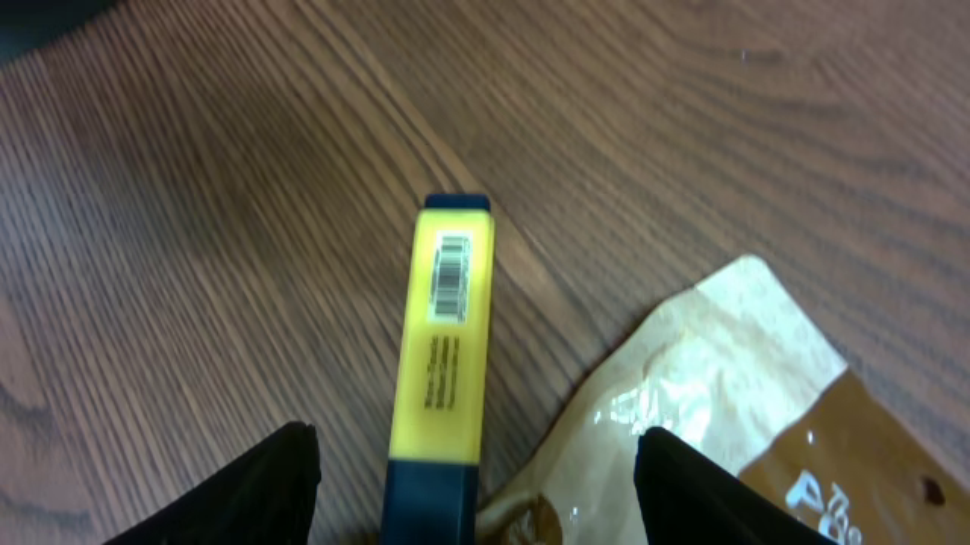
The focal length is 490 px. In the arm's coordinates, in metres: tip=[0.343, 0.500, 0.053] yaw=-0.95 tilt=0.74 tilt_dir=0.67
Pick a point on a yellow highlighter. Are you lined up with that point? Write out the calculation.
Yellow highlighter: at (440, 400)
Where the gripper would land if lowered vertically: (487, 444)
Error right in the picture ≈ -0.013 m
Error up in the picture ≈ 0.011 m
Picture right, in the arm's axes = (cos(yaw), sin(yaw)) = (cos(-0.95), sin(-0.95)) = (0.582, -0.813)
Picture up, in the arm's axes = (-sin(yaw), cos(yaw)) = (0.813, 0.582)
Move = error right × picture right + error up × picture up = -0.013 × (0.582, -0.813) + 0.011 × (0.813, 0.582) = (0.001, 0.017) m
New position = tip + move = (0.343, 0.500) + (0.001, 0.017) = (0.344, 0.517) m
Length of the move = √(0.001² + 0.017²) = 0.017 m
Lined up (within 0.02 m)? 0.017 < 0.02, so yes
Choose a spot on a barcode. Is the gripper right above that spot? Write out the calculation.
Barcode: at (449, 279)
Where the gripper would land if lowered vertically: (487, 444)
Error right in the picture ≈ -0.011 m
Error up in the picture ≈ 0.046 m
Picture right, in the arm's axes = (cos(yaw), sin(yaw)) = (cos(-0.95), sin(-0.95)) = (0.582, -0.813)
Picture up, in the arm's axes = (-sin(yaw), cos(yaw)) = (0.813, 0.582)
Move = error right × picture right + error up × picture up = -0.011 × (0.582, -0.813) + 0.046 × (0.813, 0.582) = (0.031, 0.036) m
New position = tip + move = (0.343, 0.500) + (0.031, 0.036) = (0.374, 0.536) m
Length of the move = √(0.031² + 0.036²) = 0.048 m
Lined up (within 0.02 m)? 0.048 ≥ 0.02, so no
